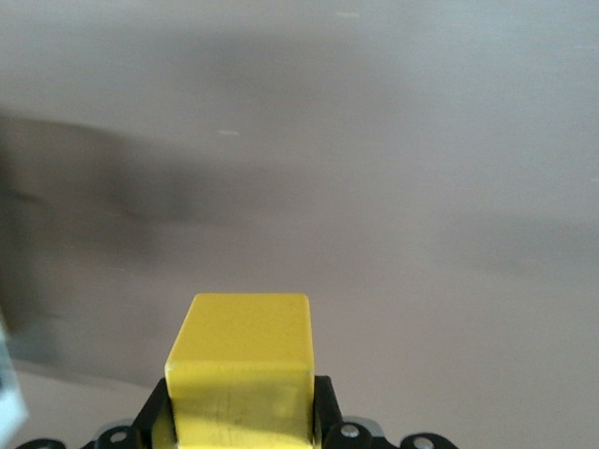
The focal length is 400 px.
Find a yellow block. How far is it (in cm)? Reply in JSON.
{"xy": [240, 366], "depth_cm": 13.4}
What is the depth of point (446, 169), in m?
0.343
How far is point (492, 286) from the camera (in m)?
0.385
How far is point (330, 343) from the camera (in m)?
0.459
